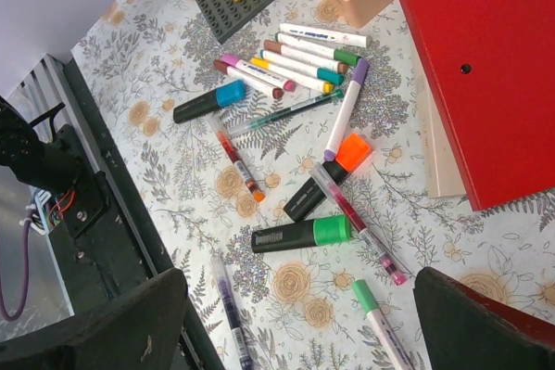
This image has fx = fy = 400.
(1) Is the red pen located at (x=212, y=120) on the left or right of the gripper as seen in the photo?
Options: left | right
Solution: left
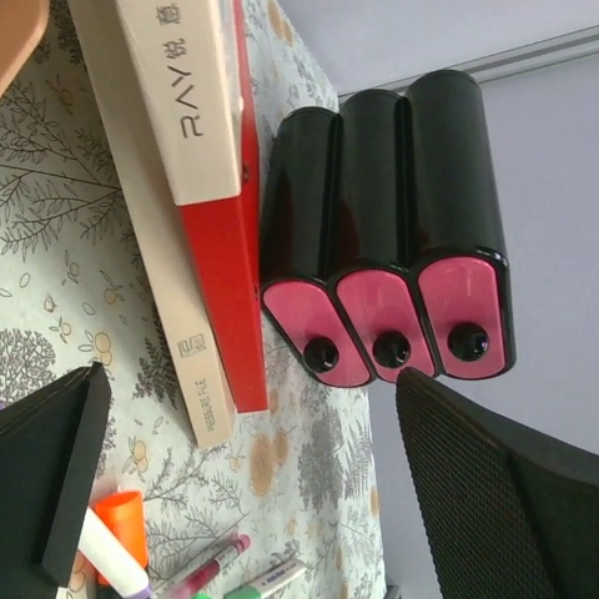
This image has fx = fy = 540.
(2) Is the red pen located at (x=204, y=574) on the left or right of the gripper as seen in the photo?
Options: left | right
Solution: left
